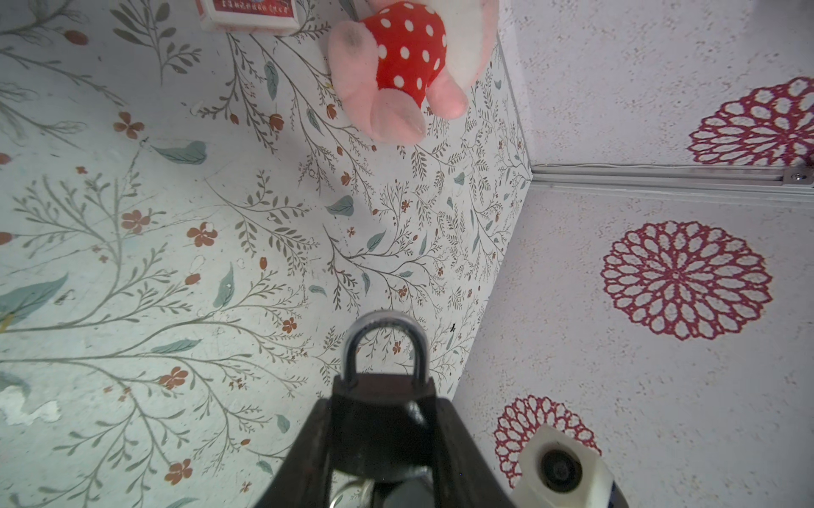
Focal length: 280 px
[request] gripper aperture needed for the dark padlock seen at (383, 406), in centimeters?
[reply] 3cm
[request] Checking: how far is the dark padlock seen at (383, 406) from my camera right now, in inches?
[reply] 3in
